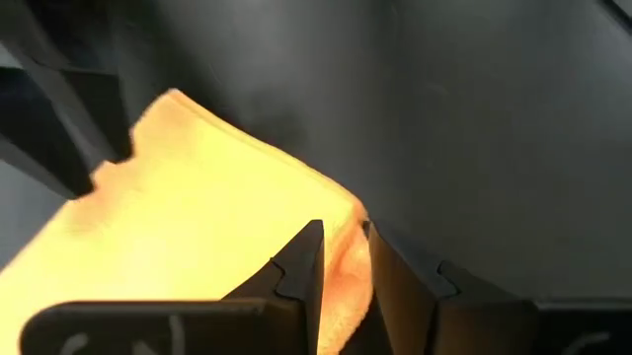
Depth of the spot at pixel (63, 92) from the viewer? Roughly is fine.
12 cm
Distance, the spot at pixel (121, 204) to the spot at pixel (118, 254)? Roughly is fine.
3 cm
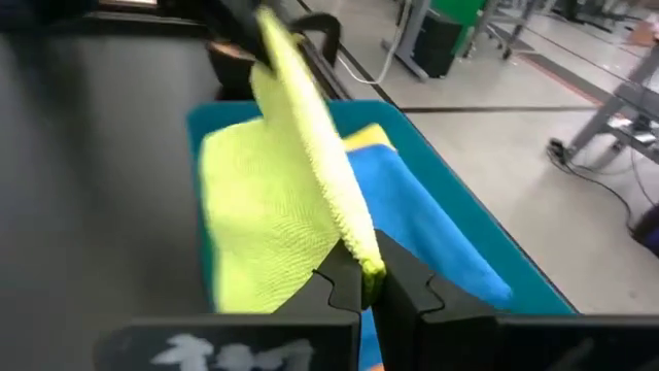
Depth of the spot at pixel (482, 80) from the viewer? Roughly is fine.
248 cm
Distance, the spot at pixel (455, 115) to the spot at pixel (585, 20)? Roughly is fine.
306 cm
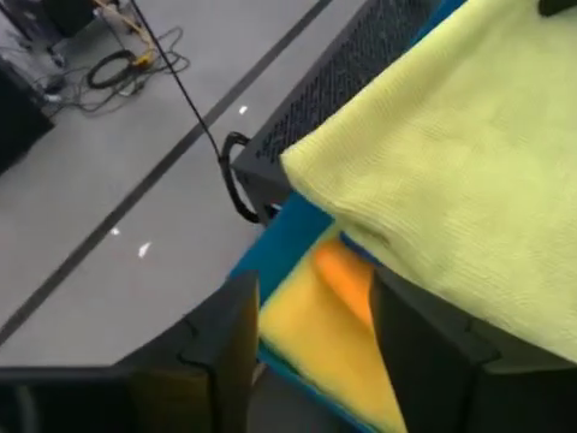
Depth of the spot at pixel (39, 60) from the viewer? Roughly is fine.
233 cm
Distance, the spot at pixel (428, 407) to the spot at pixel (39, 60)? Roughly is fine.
291 cm
